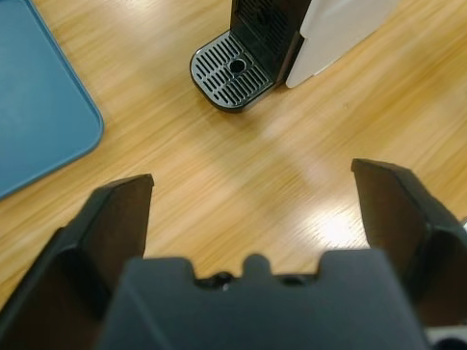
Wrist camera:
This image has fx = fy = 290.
Query: I'm curious how wide the drip tray is. Tell me briefly.
Result: A grasp on the drip tray requires a jaw opening of about 8.5 cm.
